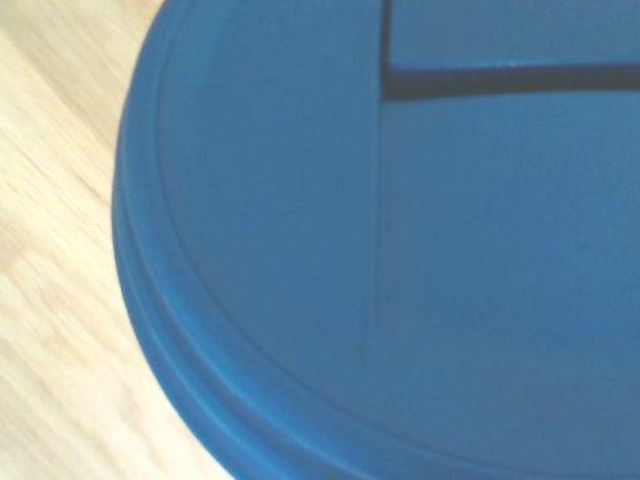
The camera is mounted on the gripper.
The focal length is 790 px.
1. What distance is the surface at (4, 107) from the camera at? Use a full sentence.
Measured from the camera, the surface at (4, 107) is 38.2 cm away.
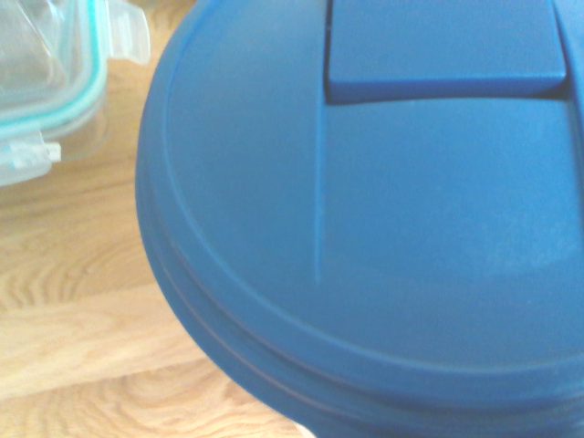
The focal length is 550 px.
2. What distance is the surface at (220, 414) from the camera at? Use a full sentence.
Measured from the camera, the surface at (220, 414) is 29.9 cm away.
